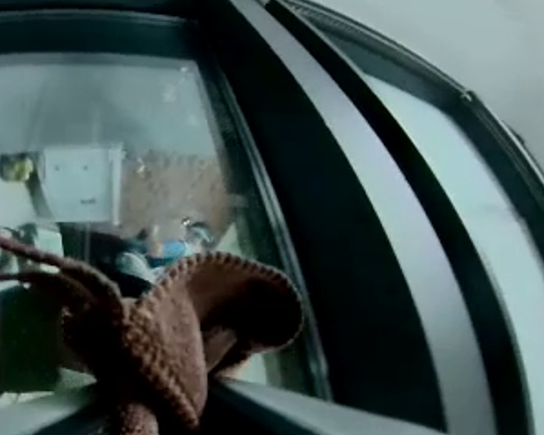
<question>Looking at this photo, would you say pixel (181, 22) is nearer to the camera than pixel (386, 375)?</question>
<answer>no</answer>
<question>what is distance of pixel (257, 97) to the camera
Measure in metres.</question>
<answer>0.285</answer>
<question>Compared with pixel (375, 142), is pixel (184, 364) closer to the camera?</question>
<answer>yes</answer>
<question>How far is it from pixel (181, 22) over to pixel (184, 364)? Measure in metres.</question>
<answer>0.546</answer>
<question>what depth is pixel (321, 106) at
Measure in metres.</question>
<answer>0.215</answer>
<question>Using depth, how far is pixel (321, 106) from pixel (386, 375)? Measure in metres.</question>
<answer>0.187</answer>
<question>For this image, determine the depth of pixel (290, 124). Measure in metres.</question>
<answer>0.239</answer>
